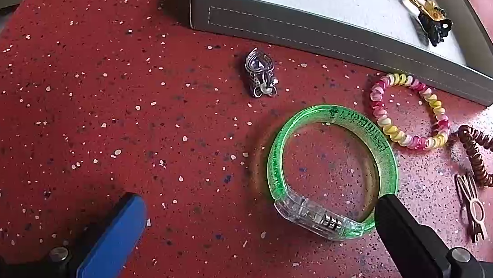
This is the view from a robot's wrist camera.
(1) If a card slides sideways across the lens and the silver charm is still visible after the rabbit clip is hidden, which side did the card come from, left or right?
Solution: Right
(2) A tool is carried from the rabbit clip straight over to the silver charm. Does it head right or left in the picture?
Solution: Left
